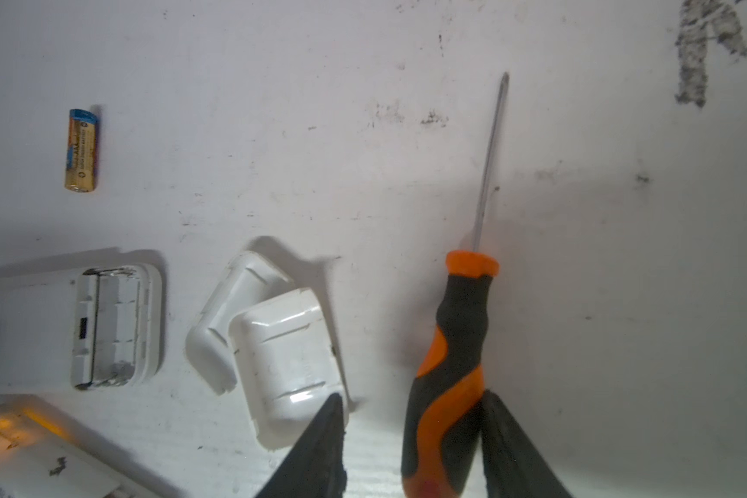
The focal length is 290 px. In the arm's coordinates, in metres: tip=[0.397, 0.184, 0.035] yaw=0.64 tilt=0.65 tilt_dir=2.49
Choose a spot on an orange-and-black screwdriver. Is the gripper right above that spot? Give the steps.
Orange-and-black screwdriver: at (463, 328)
Where the gripper would land: (411, 404)
Gap right in the image: about 0.017 m
Gap up in the image: about 0.023 m
Image right, in the arm's axes = (cos(yaw), sin(yaw)) = (cos(0.64), sin(0.64)) = (0.802, 0.597)
Image up, in the arm's axes = (-sin(yaw), cos(yaw)) = (-0.597, 0.802)
Move = gap right * image right + gap up * image up = 0.017 * (0.802, 0.597) + 0.023 * (-0.597, 0.802) = (0.000, 0.029) m
Goal = tip + move = (0.397, 0.184) + (0.000, 0.029) = (0.397, 0.213) m
Length of the move = sqrt(0.000^2 + 0.029^2) = 0.029 m
Lined up (within 0.02 m)? 0.029 >= 0.02, so no
